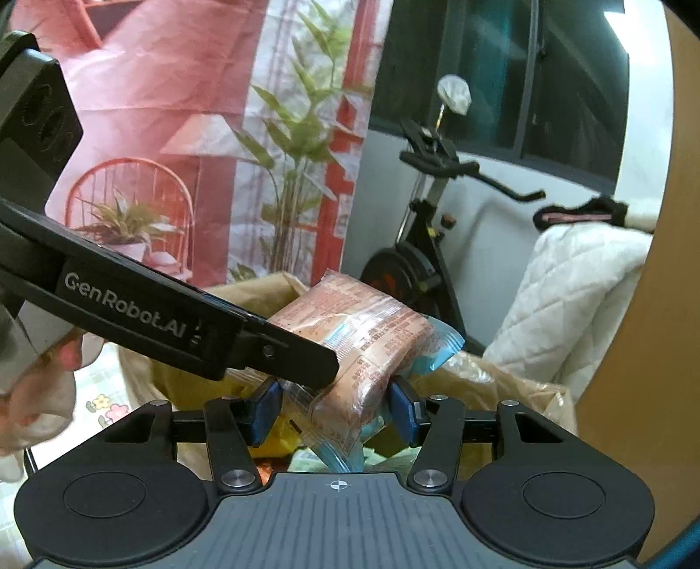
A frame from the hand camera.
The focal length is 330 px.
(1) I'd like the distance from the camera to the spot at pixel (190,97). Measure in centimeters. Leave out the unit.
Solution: 69.6
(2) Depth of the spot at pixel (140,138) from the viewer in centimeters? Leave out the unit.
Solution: 69.0
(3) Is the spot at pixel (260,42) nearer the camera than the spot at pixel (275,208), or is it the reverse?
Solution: spot at pixel (260,42)
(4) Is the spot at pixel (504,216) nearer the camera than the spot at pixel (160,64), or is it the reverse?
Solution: spot at pixel (160,64)
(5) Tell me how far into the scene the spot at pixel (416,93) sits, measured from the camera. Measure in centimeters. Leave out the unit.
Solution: 141.8
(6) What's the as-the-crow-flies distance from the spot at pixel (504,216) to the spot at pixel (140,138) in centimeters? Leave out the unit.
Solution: 127.6
